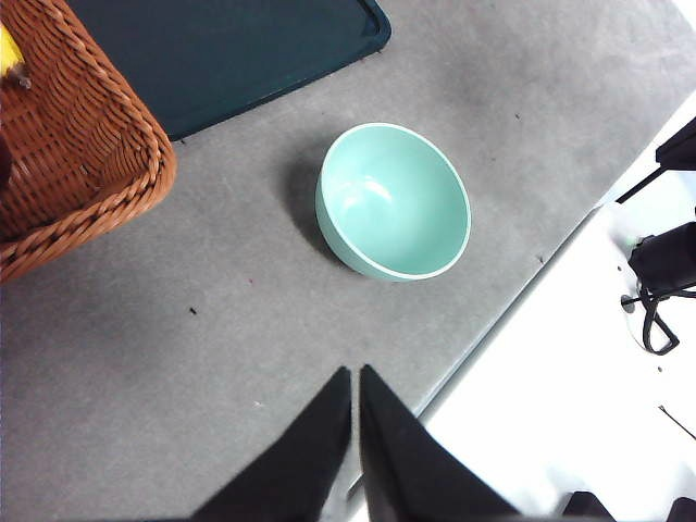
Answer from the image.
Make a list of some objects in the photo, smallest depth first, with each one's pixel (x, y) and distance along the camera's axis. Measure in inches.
- yellow banana: [12, 62]; 10.7 in
- brown wicker basket: [89, 158]; 11.9 in
- dark tray: [196, 64]; 14.6 in
- mint green bowl: [389, 204]; 16.0 in

